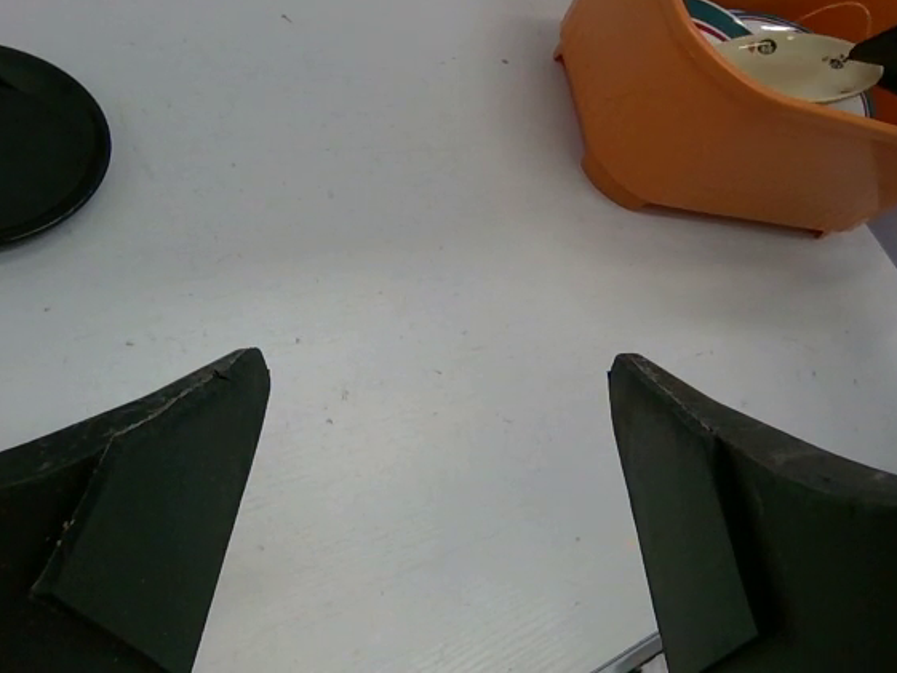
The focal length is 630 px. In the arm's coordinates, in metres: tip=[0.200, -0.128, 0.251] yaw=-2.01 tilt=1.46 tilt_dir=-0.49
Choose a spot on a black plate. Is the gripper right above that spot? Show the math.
Black plate: pixel (34, 138)
Going straight down, the gripper lands at: (277, 544)
Gap right in the image ≈ -0.184 m
Gap up in the image ≈ 0.217 m
Image right, in the arm's axes = (cos(yaw), sin(yaw)) = (cos(-2.01), sin(-2.01)) = (-0.425, -0.905)
Image up, in the arm's axes = (-sin(yaw), cos(yaw)) = (0.905, -0.425)
Move = gap right * image right + gap up * image up = -0.184 * (-0.425, -0.905) + 0.217 * (0.905, -0.425) = (0.275, 0.074) m
New position = tip + move = (0.200, -0.128) + (0.275, 0.074) = (0.475, -0.054) m
Length of the move = sqrt(0.275^2 + 0.074^2) = 0.285 m
Lined up (within 0.02 m)? 0.285 >= 0.02, so no
